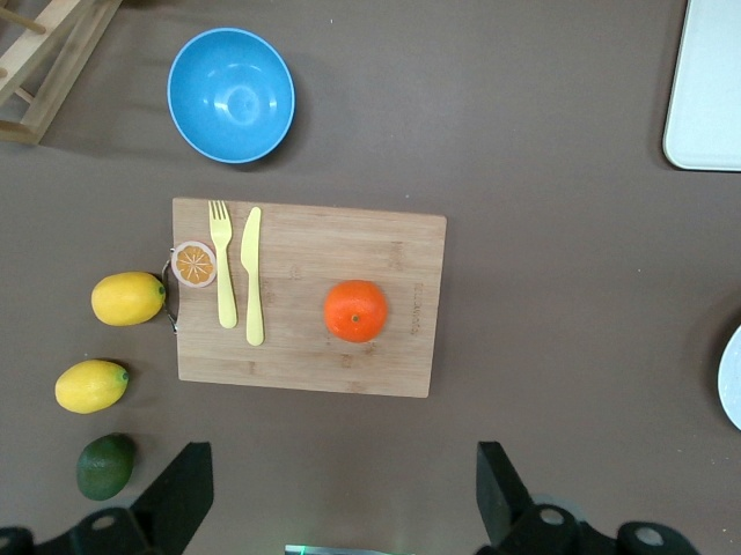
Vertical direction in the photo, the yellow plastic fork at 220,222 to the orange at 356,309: down.
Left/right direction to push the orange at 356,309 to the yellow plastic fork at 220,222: left.
